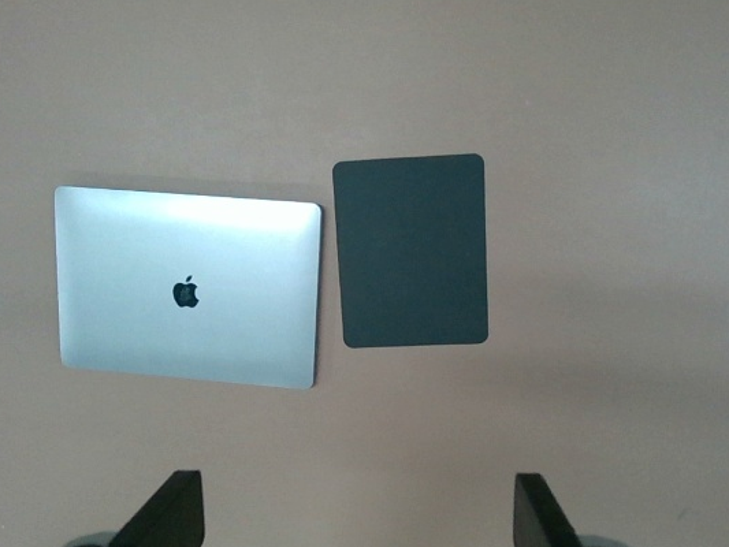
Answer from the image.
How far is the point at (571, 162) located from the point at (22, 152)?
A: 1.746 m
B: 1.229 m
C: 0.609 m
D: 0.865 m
C: 0.609 m
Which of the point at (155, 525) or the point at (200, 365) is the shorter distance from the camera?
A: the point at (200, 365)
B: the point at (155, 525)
B: the point at (155, 525)
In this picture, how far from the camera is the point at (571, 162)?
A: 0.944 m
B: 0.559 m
B: 0.559 m
